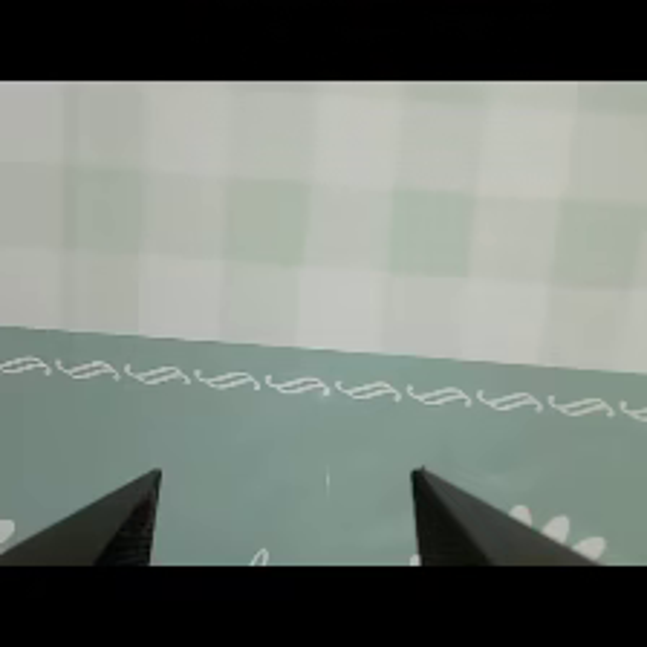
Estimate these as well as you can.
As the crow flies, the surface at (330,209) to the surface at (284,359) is 79 mm.
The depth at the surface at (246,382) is 345 mm.
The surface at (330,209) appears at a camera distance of 327 mm.
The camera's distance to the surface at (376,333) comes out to 339 mm.
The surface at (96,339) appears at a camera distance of 342 mm.
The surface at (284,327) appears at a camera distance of 339 mm.
